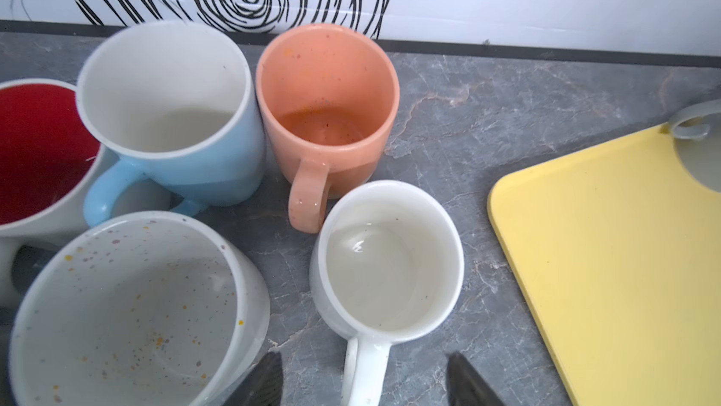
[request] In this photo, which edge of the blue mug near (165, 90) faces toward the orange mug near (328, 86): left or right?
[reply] right
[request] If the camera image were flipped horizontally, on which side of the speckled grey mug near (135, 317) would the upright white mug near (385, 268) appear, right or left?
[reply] left
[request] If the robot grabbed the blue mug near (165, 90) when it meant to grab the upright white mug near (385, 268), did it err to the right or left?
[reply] left
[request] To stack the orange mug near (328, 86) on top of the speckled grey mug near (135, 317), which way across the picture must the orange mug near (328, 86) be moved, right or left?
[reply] left
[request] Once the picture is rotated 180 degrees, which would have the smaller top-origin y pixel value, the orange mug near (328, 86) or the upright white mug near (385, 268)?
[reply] the upright white mug
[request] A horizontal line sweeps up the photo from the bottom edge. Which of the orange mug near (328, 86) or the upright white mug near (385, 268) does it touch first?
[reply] the upright white mug
